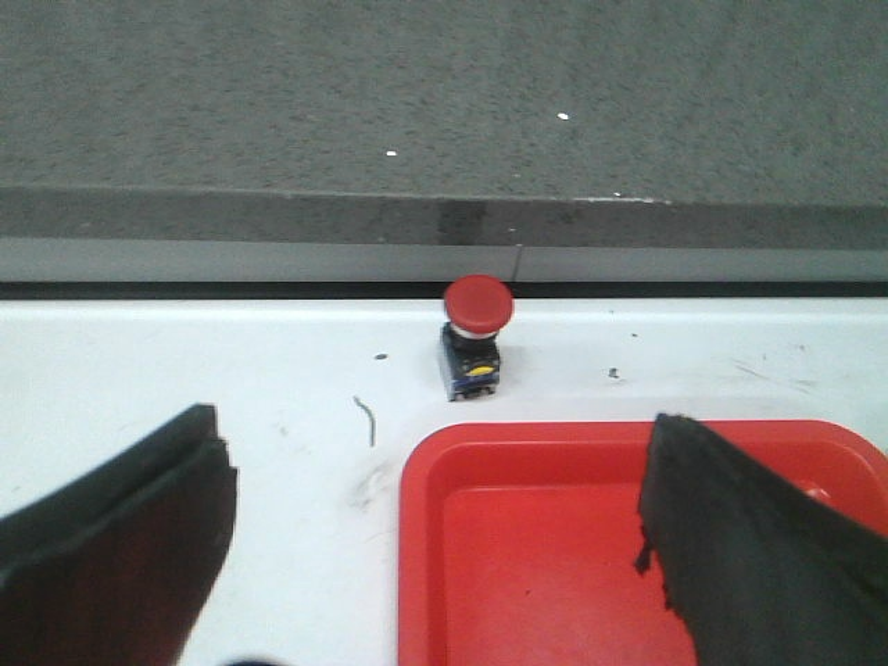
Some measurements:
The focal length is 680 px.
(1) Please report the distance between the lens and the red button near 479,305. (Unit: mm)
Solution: 364 millimetres
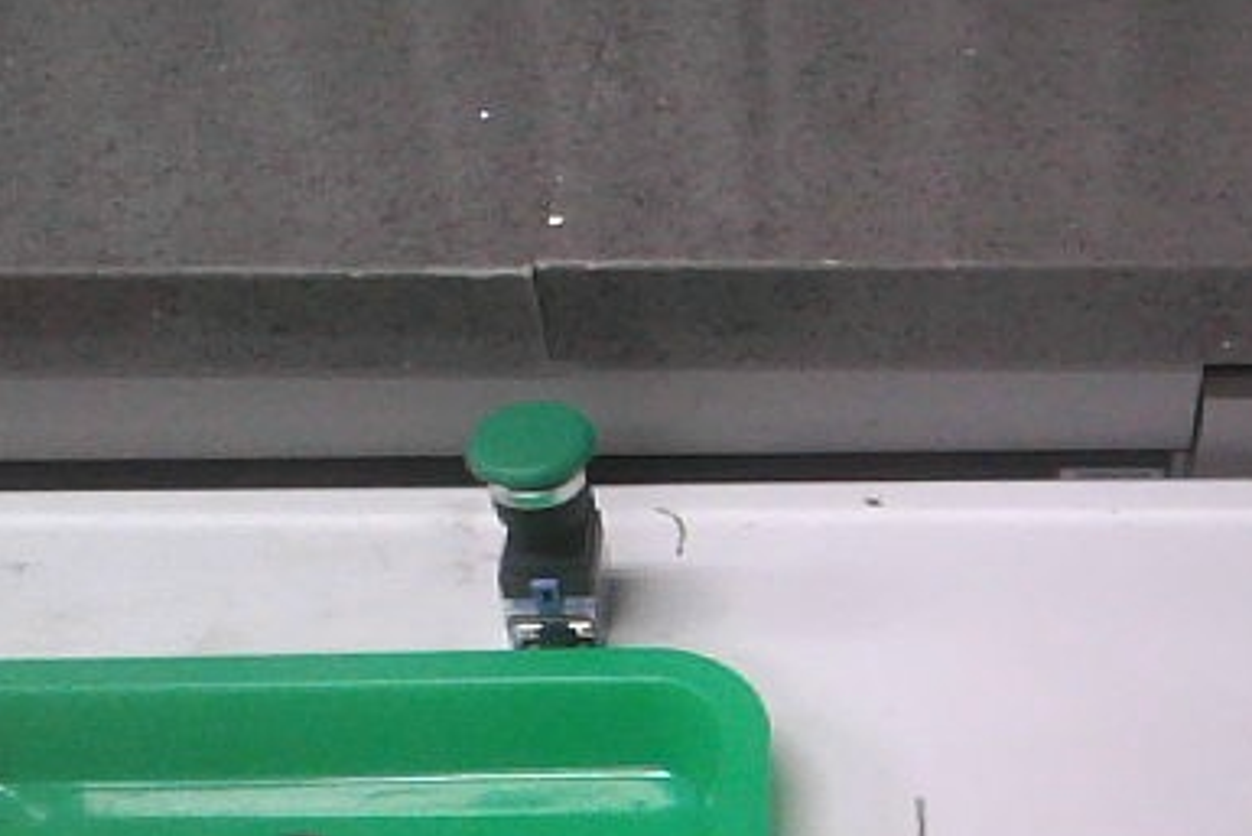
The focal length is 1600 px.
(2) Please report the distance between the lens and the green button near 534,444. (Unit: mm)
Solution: 479 millimetres
